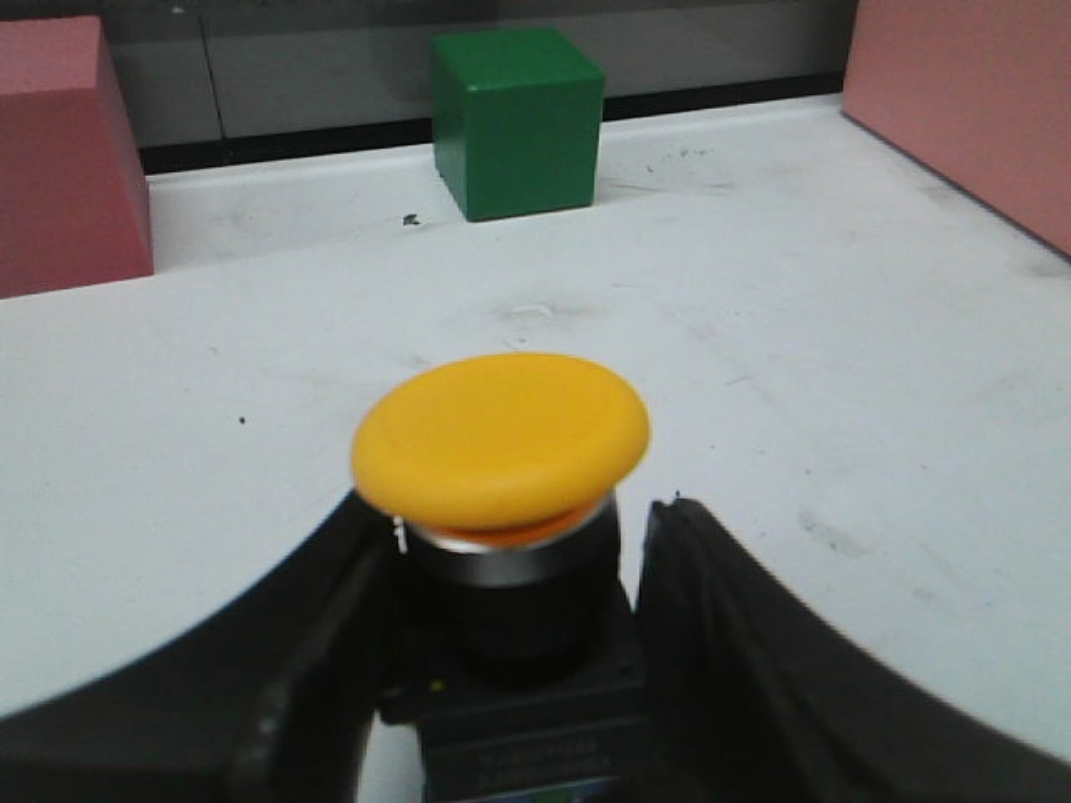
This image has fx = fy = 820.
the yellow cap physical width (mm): 37
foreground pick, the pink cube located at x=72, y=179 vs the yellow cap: yellow cap
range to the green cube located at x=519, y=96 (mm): 267
